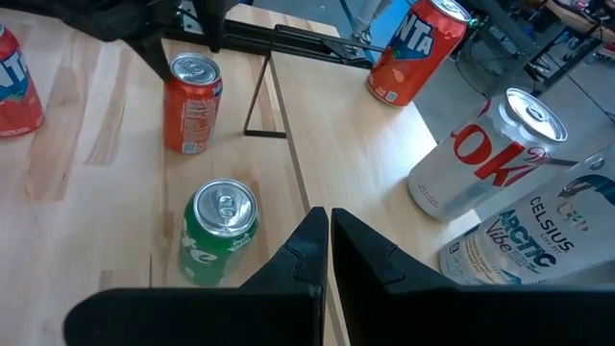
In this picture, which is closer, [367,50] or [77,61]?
[77,61]

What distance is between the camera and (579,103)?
3.646 metres

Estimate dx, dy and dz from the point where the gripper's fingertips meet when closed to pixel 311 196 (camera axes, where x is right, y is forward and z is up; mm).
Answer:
(-5, 161, -5)

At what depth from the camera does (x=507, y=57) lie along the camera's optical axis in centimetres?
317.3

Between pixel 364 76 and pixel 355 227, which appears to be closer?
pixel 355 227

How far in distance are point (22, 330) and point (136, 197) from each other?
15.0 centimetres

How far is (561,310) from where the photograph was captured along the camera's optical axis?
3.6 cm

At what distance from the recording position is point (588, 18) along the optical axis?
236.2 cm

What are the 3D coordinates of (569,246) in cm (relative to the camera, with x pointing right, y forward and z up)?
(15.8, 18.5, -4.6)

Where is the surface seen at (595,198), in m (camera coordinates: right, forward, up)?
(0.161, 0.171, -0.016)

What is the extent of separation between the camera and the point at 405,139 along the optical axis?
14.43 inches

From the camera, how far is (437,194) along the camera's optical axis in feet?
0.926

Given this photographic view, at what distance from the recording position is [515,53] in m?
3.170

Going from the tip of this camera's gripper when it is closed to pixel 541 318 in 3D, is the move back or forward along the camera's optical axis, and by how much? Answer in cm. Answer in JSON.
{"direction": "back", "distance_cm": 7.3}

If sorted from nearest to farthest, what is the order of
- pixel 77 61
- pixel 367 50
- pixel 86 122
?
pixel 86 122
pixel 77 61
pixel 367 50

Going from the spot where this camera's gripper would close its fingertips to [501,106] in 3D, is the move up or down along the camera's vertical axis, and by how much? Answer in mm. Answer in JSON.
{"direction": "up", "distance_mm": 67}

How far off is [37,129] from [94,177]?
9.4 centimetres

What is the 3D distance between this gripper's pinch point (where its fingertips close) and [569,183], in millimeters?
168

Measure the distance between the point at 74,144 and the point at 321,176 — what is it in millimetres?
307

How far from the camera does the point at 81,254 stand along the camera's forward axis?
1.014ft

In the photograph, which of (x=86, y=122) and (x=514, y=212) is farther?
(x=86, y=122)

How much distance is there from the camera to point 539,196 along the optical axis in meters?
0.202

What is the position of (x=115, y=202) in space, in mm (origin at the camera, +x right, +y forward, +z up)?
(-214, 351, -37)

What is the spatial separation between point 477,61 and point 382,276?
12.526 ft

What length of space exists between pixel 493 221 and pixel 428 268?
0.665ft

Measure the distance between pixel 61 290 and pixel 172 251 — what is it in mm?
100

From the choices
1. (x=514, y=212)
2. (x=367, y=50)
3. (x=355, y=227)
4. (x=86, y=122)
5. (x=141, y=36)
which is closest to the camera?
(x=355, y=227)
